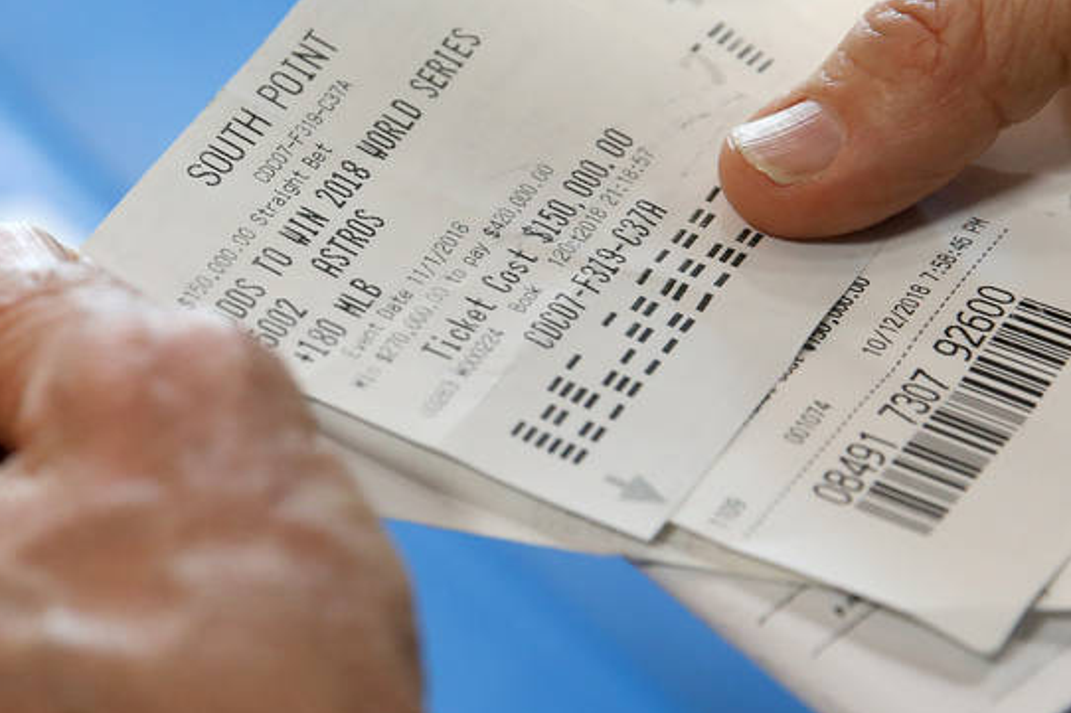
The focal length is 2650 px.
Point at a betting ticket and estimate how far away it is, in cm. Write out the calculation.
Location: (487, 230)
Endpoints: (218, 99), (779, 372)
Size in pixels = sqrt((779 - 218)^2 + (372 - 99)^2) = 624 px
True size ≈ 9.3 cm
Distance = focal length * true size / size in pixels = 2650 * 9.3 / 624 = 39.5 cm
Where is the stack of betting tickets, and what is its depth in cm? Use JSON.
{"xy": [844, 388], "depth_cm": 38.7}
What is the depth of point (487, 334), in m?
0.38
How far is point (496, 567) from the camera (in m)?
0.49
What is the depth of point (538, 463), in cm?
37.4
